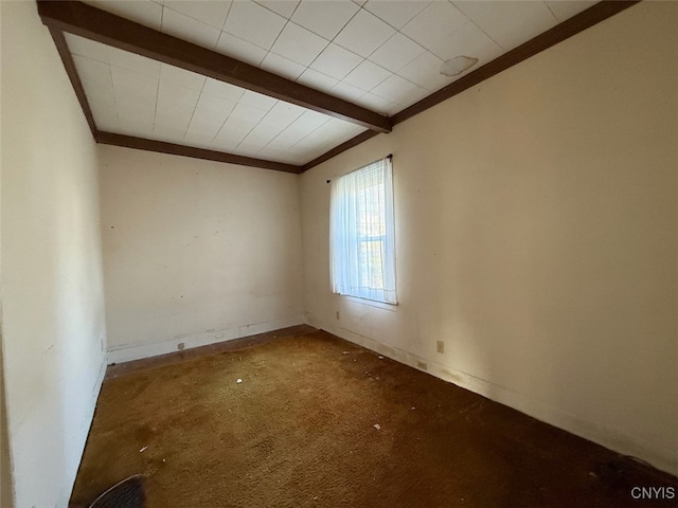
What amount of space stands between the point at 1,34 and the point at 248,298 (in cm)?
345

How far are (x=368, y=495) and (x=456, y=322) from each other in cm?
148

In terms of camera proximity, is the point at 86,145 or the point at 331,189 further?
the point at 331,189

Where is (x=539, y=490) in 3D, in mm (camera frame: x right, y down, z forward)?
(996, 1175, 1412)

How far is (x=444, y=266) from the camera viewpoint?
2.53 meters

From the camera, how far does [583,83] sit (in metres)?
1.70

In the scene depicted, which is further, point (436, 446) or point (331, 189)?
point (331, 189)

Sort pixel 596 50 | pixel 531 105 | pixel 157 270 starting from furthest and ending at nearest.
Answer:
pixel 157 270, pixel 531 105, pixel 596 50

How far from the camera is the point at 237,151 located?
152 inches

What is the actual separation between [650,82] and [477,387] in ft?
7.24

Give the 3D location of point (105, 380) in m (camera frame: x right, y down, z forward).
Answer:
(-2.29, 1.24, 2.79)

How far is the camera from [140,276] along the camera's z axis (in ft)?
11.1

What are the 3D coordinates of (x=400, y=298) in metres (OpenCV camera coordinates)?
(0.64, 0.47, 2.96)

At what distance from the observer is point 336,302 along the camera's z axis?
13.0 ft

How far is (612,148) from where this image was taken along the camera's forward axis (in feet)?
5.26

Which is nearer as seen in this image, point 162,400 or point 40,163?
point 40,163

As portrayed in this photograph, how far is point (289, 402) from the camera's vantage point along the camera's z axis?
90.8 inches

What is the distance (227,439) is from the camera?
1.88m

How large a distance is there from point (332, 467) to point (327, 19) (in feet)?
8.42

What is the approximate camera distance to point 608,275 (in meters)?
1.64

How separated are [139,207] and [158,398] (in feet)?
7.13

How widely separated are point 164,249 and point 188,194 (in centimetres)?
76

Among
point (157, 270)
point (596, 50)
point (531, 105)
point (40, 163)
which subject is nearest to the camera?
point (40, 163)
